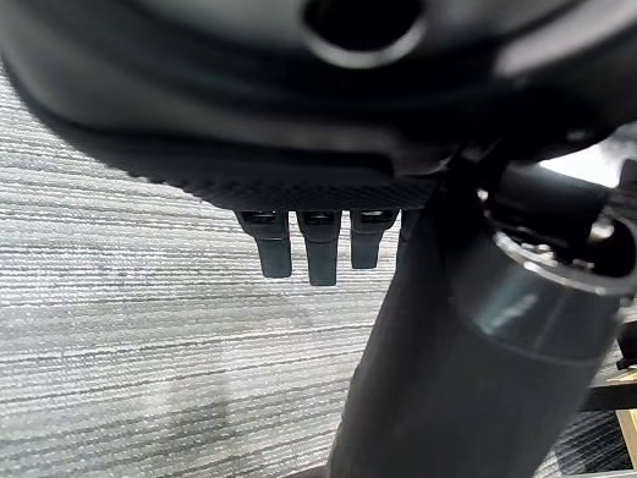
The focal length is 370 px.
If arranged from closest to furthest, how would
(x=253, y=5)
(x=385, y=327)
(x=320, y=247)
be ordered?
(x=253, y=5)
(x=385, y=327)
(x=320, y=247)

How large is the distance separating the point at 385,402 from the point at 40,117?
0.07m

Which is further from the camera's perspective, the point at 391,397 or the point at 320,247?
the point at 320,247

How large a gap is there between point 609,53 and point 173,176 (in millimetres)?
69

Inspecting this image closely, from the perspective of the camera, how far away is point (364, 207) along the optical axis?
0.09 meters

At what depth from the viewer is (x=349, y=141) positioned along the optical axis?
59 mm

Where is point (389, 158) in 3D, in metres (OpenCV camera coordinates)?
(0.012, -0.013, 0.062)

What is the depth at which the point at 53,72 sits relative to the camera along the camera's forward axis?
0.05 meters

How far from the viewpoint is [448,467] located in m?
0.06

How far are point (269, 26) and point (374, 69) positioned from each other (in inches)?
0.55

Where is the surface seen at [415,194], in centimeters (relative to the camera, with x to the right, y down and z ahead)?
(2.0, -0.9, 7.7)

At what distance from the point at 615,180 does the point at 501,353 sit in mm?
34

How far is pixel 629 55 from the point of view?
0.157ft

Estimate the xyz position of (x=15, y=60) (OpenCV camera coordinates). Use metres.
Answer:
(-0.040, -0.024, 0.055)

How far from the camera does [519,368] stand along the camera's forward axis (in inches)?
1.96

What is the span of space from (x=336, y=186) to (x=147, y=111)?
34mm

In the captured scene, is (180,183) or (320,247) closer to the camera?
(180,183)

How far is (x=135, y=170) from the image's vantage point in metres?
0.07

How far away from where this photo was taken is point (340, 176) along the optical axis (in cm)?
6.7

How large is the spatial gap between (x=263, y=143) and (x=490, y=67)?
33 mm

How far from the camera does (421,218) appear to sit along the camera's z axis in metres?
0.07

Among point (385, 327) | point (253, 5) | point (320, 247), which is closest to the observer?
point (253, 5)
